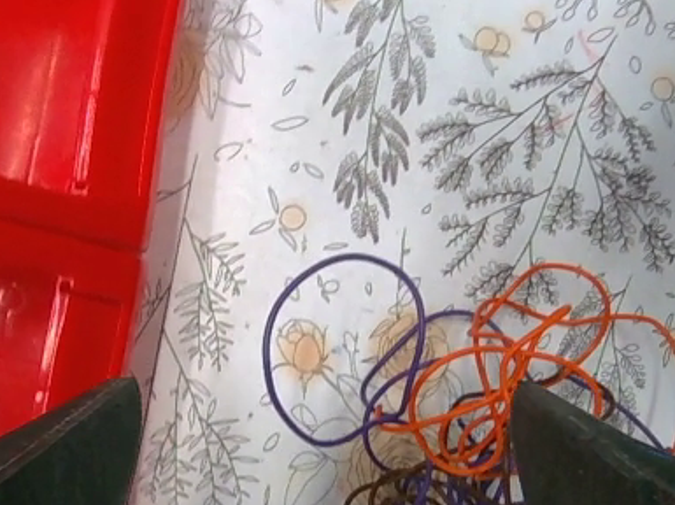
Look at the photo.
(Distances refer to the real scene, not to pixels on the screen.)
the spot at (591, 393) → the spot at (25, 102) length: 23cm
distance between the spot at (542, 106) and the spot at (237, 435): 16cm
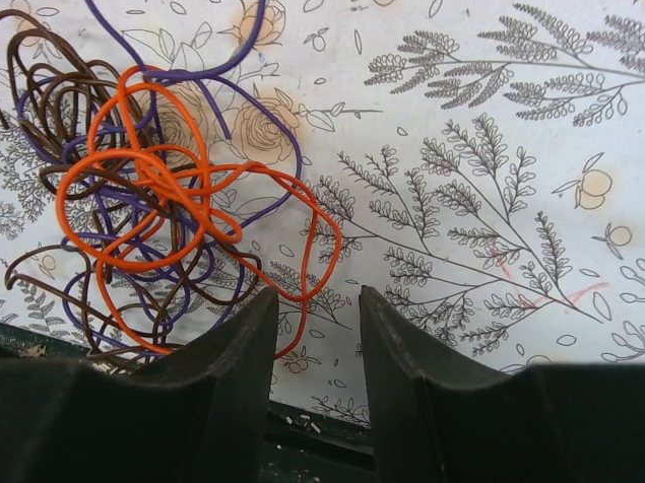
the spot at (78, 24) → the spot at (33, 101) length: 4cm
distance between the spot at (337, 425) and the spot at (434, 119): 13cm
